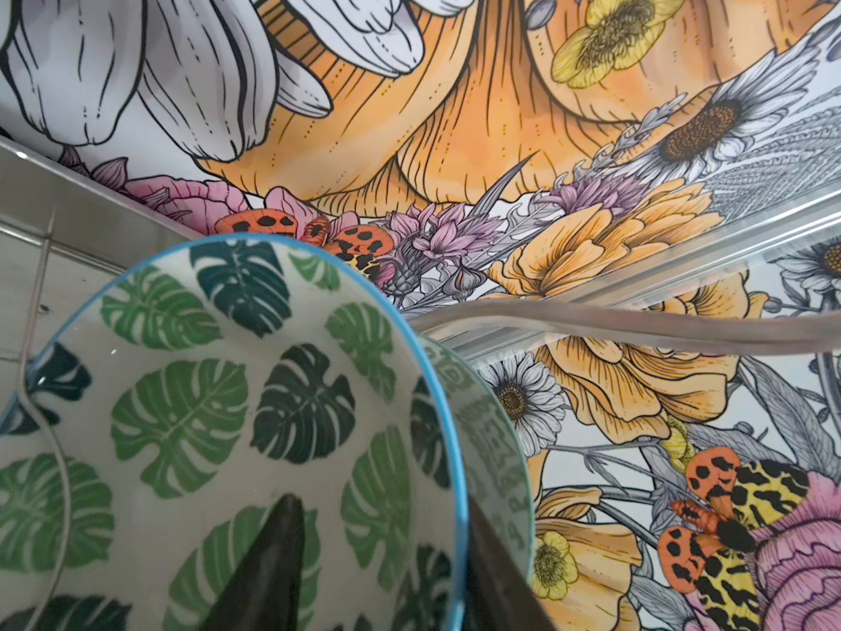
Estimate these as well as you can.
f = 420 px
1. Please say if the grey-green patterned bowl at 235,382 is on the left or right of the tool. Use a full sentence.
Horizontally, the grey-green patterned bowl at 235,382 is offset from the gripper to the left.
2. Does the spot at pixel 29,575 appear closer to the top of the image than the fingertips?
No.
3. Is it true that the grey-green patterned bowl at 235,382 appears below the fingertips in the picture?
No.
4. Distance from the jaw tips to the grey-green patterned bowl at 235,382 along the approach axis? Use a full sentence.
Projected onto the approach axis, the distance from the fingertips to the grey-green patterned bowl at 235,382 comes to 4.8 centimetres.
